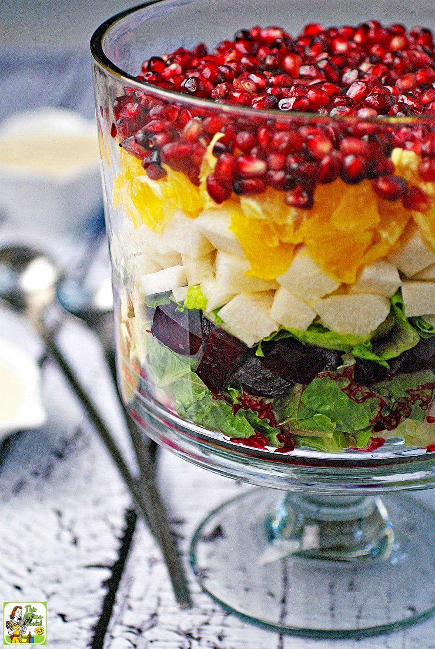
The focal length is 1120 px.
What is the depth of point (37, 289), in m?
0.803
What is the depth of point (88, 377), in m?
0.747
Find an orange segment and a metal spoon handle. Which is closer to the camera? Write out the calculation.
Orange segment: at (261, 246), depth: about 42.7 cm
Metal spoon handle: at (137, 491), depth: about 62.2 cm
Depths: 42.7 < 62.2
Closer: orange segment
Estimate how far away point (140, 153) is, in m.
0.450
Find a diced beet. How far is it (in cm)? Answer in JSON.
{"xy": [300, 360], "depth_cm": 44.5}
